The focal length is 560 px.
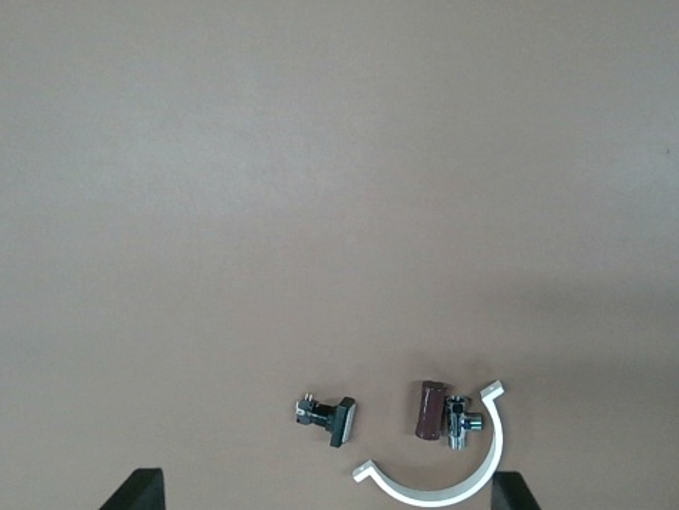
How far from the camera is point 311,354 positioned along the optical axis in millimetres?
636

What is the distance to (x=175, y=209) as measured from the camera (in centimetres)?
63.8

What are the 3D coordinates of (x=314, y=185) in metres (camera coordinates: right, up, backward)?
(-0.027, 0.076, -0.620)

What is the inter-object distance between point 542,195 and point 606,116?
0.342ft

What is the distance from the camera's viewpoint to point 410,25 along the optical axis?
597 millimetres

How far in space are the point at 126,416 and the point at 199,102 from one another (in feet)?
1.236

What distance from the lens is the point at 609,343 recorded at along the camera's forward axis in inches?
23.63

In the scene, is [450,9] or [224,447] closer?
[450,9]

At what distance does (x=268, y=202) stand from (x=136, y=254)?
165 mm

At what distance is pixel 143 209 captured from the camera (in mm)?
642

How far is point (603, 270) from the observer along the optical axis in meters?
0.595

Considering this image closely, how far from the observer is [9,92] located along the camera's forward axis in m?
0.646

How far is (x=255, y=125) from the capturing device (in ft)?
2.039

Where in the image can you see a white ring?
(431, 497)

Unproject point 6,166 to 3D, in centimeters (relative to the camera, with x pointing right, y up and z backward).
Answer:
(-38.0, 10.0, -65.4)

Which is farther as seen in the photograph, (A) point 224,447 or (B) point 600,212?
(A) point 224,447

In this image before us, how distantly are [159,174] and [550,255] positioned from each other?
17.45 inches
